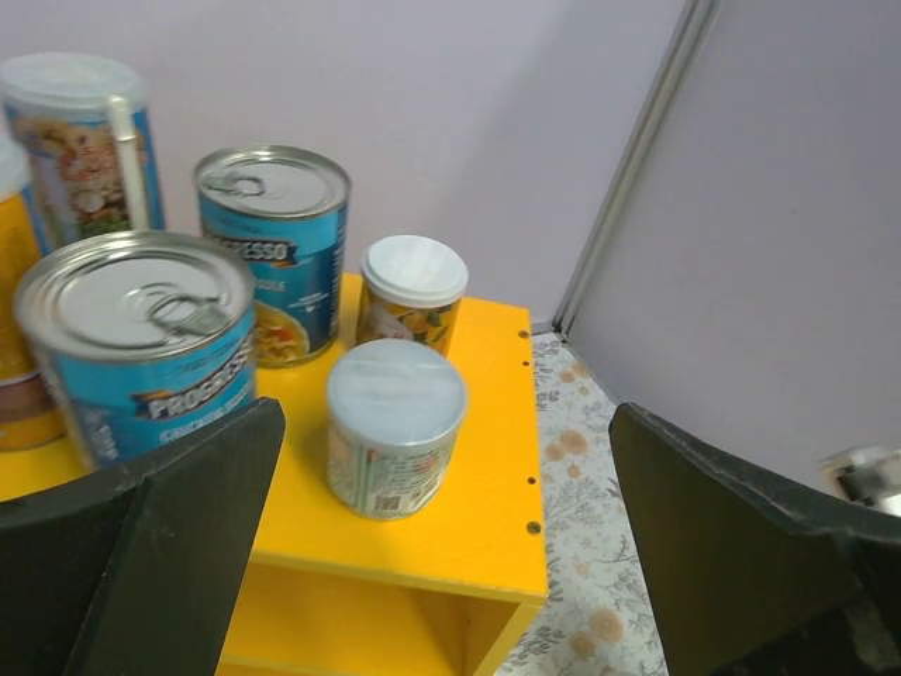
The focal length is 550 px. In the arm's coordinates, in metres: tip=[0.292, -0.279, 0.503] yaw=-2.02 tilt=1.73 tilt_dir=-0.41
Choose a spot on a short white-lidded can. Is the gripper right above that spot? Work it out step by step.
Short white-lidded can: pixel (396, 395)
Where the gripper would land: (369, 634)
Offset right in the image: about -0.006 m (as if seen from straight overhead; perspective puts the point's pixel right of the landing spot)
Offset up in the image: about 0.083 m
Image right, in the arm's axes = (cos(yaw), sin(yaw)) = (cos(-2.02), sin(-2.02)) = (-0.434, -0.901)
Image up, in the arm's axes = (-sin(yaw), cos(yaw)) = (0.901, -0.434)
Move = offset right * image right + offset up * image up = -0.006 * (-0.434, -0.901) + 0.083 * (0.901, -0.434) = (0.077, -0.031) m
New position = tip + move = (0.292, -0.279) + (0.077, -0.031) = (0.369, -0.310) m
Distance to move = sqrt(0.077^2 + (-0.031)^2) = 0.083 m
Lined up (within 0.02 m)? 0.083 >= 0.02, so no
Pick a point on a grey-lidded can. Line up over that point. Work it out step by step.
Grey-lidded can: pixel (273, 200)
Where the gripper would land: (369, 634)
Offset right in the image: about -0.087 m
Offset up in the image: about 0.176 m
Image right, in the arm's axes = (cos(yaw), sin(yaw)) = (cos(-2.02), sin(-2.02)) = (-0.434, -0.901)
Image up, in the arm's axes = (-sin(yaw), cos(yaw)) = (0.901, -0.434)
Move = offset right * image right + offset up * image up = -0.087 * (-0.434, -0.901) + 0.176 * (0.901, -0.434) = (0.196, 0.002) m
New position = tip + move = (0.292, -0.279) + (0.196, 0.002) = (0.488, -0.277) m
Distance to move = sqrt(0.196^2 + 0.002^2) = 0.196 m
Lined up before the move (within 0.02 m)? 0.196 >= 0.02, so no
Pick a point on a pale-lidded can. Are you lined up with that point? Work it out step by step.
Pale-lidded can: pixel (61, 95)
Where the gripper would land: (369, 634)
Offset right in the image: about -0.189 m
Offset up in the image: about 0.179 m
Image right, in the arm's axes = (cos(yaw), sin(yaw)) = (cos(-2.02), sin(-2.02)) = (-0.434, -0.901)
Image up, in the arm's axes = (-sin(yaw), cos(yaw)) = (0.901, -0.434)
Move = offset right * image right + offset up * image up = -0.189 * (-0.434, -0.901) + 0.179 * (0.901, -0.434) = (0.243, 0.093) m
New position = tip + move = (0.292, -0.279) + (0.243, 0.093) = (0.535, -0.186) m
Distance to move = sqrt(0.243^2 + 0.093^2) = 0.260 m
Lined up (within 0.02 m)? 0.260 >= 0.02, so no
